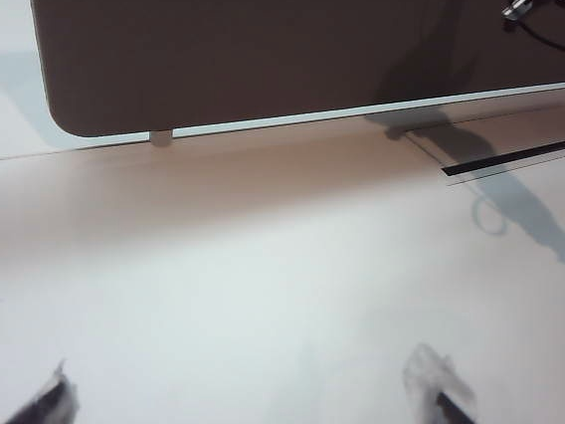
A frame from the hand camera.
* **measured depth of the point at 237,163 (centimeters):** 49
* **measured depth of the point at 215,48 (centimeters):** 41
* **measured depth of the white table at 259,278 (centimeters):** 39
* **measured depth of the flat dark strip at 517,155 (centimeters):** 63
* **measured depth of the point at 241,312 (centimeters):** 36
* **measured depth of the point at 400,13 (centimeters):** 49
